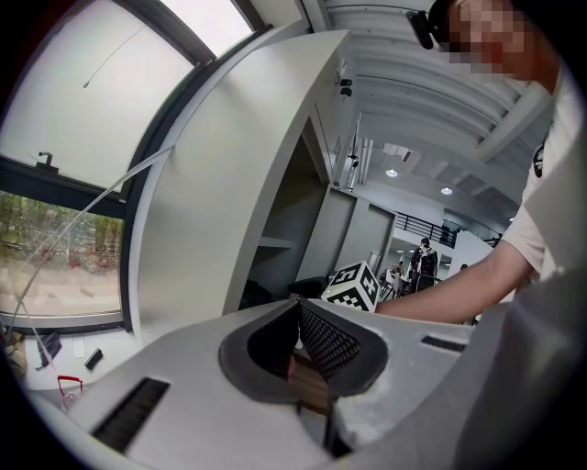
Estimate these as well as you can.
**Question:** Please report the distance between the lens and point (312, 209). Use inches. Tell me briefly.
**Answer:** 16.8 in from the camera.

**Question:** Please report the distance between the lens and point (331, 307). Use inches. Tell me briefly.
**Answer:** 3.6 in from the camera.

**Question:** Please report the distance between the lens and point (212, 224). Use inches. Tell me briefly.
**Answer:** 6.5 in from the camera.

